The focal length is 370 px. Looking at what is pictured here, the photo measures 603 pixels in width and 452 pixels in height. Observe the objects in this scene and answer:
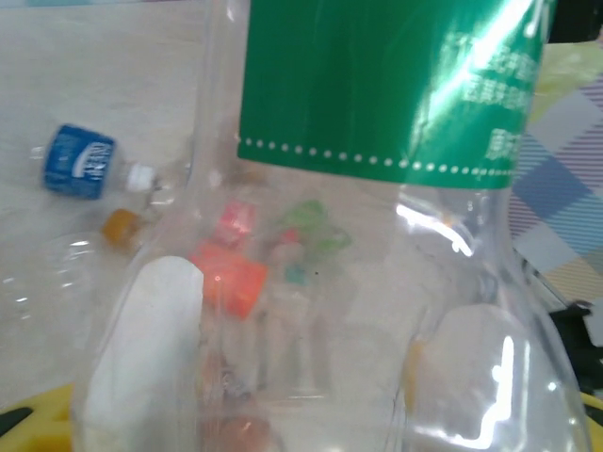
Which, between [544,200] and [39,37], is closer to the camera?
[39,37]

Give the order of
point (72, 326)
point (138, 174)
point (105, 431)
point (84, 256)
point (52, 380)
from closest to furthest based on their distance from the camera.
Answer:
1. point (105, 431)
2. point (52, 380)
3. point (72, 326)
4. point (84, 256)
5. point (138, 174)

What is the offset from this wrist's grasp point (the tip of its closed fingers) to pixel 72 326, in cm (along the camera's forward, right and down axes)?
(21.0, -18.6, 4.7)

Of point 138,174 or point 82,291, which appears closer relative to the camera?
point 82,291

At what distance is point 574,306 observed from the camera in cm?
41.1

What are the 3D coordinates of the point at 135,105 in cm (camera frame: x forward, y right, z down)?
(46.3, -20.3, -15.3)

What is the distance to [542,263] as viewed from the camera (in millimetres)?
699

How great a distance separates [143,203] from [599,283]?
768 mm

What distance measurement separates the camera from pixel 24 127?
0.378m

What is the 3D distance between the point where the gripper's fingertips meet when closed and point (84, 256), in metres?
0.313

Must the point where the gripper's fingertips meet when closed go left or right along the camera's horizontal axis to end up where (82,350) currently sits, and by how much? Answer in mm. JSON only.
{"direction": "left", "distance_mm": 174}

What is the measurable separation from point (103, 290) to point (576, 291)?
0.790m

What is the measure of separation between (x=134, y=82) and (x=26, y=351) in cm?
35.2

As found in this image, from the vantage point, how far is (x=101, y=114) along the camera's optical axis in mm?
431

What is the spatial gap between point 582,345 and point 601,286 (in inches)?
14.93

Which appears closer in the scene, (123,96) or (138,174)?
(138,174)

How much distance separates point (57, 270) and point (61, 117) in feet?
0.615

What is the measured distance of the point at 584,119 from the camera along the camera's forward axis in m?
0.564

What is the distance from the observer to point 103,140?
1.112 feet

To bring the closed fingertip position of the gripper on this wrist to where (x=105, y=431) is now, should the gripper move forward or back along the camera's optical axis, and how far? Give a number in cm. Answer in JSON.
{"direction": "back", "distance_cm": 3.6}

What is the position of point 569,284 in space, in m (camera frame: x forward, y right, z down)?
(0.690, 0.516, 0.109)

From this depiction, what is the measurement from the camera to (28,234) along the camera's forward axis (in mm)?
325

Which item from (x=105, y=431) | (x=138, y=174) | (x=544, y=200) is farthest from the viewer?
(x=544, y=200)

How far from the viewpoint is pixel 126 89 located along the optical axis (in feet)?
1.545

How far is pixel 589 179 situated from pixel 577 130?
8.6 cm

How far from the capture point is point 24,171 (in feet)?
1.158

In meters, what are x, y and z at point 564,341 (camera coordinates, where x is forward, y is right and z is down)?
(0.391, 0.287, 0.122)
